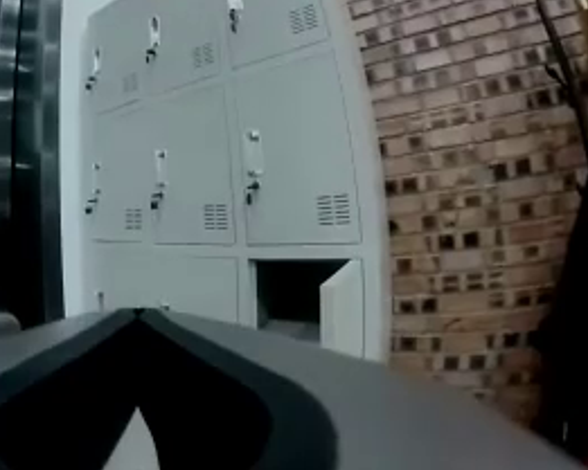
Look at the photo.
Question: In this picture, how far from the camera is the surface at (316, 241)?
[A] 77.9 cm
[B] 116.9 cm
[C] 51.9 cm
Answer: A

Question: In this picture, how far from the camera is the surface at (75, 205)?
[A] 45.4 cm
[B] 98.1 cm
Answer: B

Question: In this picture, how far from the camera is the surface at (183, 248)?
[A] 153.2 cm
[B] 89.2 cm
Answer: B

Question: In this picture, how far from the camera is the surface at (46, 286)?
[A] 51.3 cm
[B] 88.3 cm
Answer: B

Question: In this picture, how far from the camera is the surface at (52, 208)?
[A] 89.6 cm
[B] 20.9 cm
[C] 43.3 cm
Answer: A

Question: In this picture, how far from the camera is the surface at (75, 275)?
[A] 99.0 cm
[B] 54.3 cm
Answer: A

